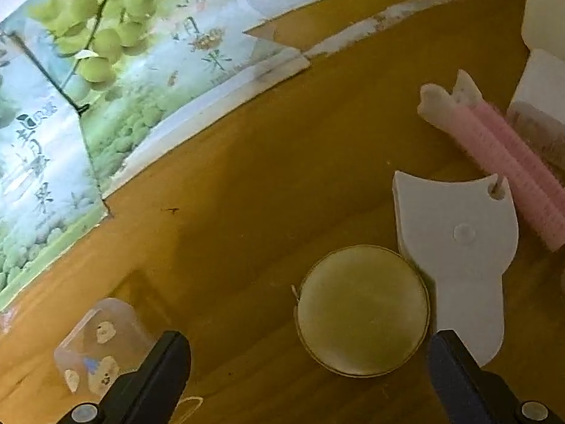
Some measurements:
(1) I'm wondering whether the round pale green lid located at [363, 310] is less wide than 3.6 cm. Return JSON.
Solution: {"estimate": false}
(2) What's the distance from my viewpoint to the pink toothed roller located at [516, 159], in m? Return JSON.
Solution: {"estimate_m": 0.151}
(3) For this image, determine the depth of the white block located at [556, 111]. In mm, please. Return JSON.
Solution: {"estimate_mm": 149}
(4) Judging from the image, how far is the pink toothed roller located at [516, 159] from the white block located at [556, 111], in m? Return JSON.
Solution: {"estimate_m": 0.039}
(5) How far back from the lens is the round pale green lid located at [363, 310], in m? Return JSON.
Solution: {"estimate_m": 0.141}
